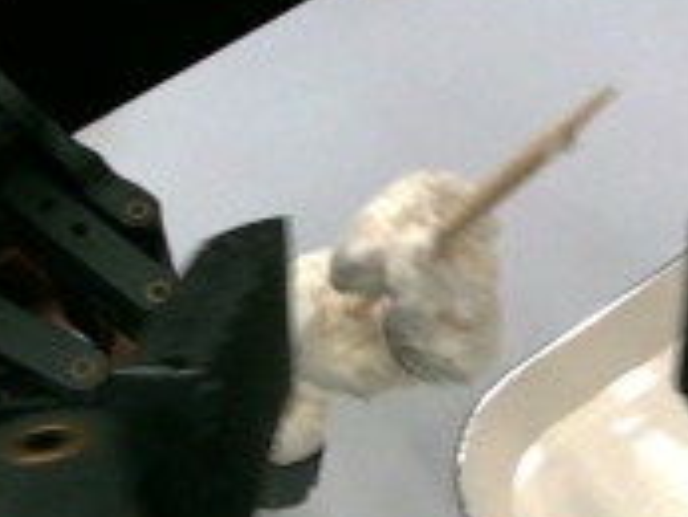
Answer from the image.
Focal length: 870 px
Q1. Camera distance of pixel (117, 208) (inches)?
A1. 7.6 inches, roughly.

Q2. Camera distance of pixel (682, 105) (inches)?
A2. 11.0 inches, roughly.

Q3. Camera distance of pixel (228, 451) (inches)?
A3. 3.0 inches, roughly.

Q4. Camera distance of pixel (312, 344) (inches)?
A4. 5.7 inches, roughly.

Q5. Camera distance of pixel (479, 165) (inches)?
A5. 12.1 inches, roughly.

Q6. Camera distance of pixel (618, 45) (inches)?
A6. 12.6 inches, roughly.

